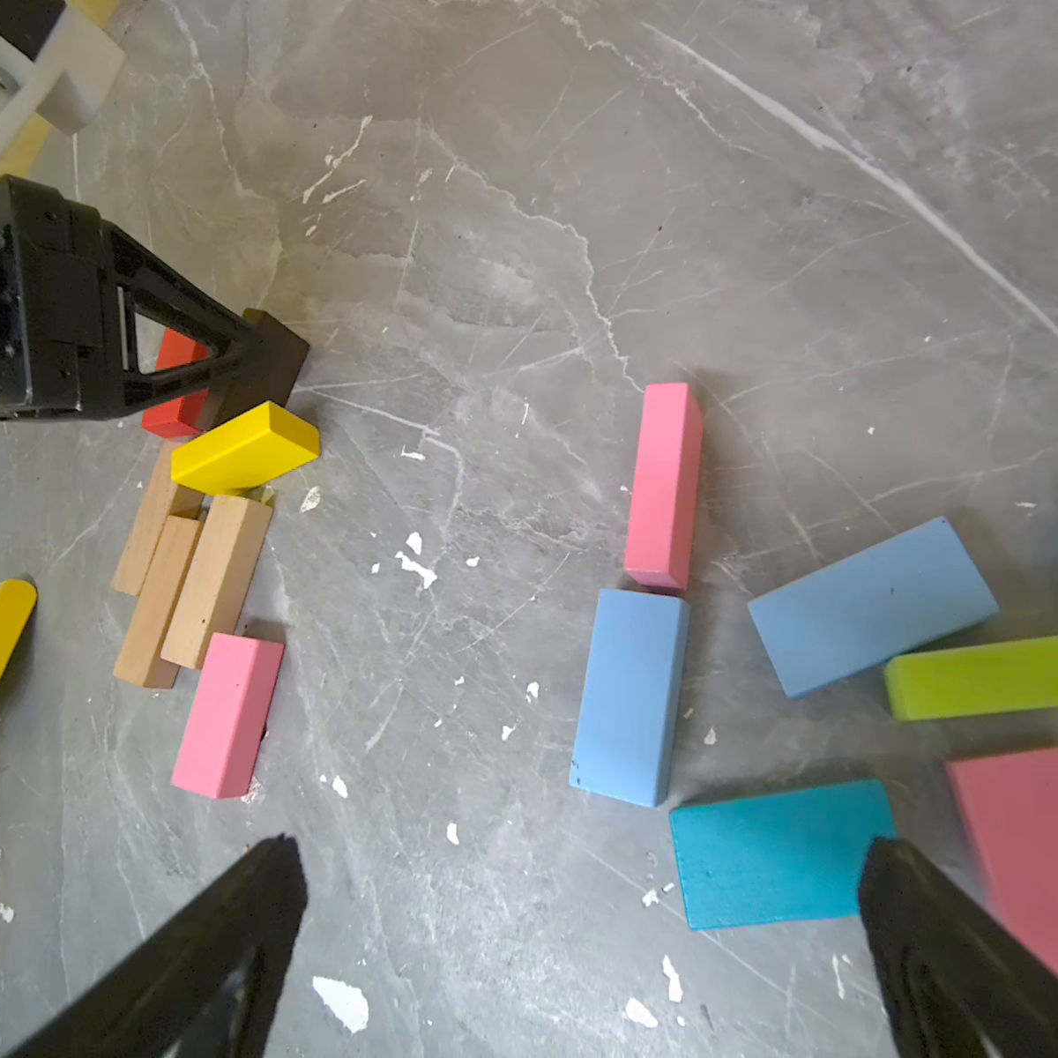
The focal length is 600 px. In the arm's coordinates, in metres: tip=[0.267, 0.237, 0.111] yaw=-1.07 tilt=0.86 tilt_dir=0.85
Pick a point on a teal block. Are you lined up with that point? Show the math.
Teal block: at (778, 853)
Spot straight below the gripper: (683, 819)
Gap right in the image ~ 0.026 m
Gap up in the image ~ -0.007 m
Image right, in the arm's axes = (cos(yaw), sin(yaw)) = (cos(-1.07), sin(-1.07)) = (0.480, -0.877)
Image up, in the arm's axes = (-sin(yaw), cos(yaw)) = (0.877, 0.480)
Move = gap right * image right + gap up * image up = 0.026 * (0.480, -0.877) + (-0.007) * (0.877, 0.480) = (0.006, -0.026) m
Target = tip + move = (0.267, 0.237) + (0.006, -0.026) = (0.273, 0.211) m
Distance to move = sqrt(0.006**2 + (-0.026)**2) = 0.027 m
Lined up (within 0.02 m)? 0.027 >= 0.02, so no
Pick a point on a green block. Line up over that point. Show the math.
Green block: at (1042, 667)
Spot straight below the gripper: (683, 819)
Gap right in the image ~ 0.090 m
Gap up in the image ~ 0.035 m
Image right, in the arm's axes = (cos(yaw), sin(yaw)) = (cos(-1.07), sin(-1.07)) = (0.480, -0.877)
Image up, in the arm's axes = (-sin(yaw), cos(yaw)) = (0.877, 0.480)
Move = gap right * image right + gap up * image up = 0.090 * (0.480, -0.877) + 0.035 * (0.877, 0.480) = (0.074, -0.062) m
Target = tip + move = (0.267, 0.237) + (0.074, -0.062) = (0.341, 0.175) m
Distance to move = sqrt(0.074**2 + (-0.062)**2) = 0.097 m
Lined up before the move (within 0.02 m)? 0.097 >= 0.02, so no
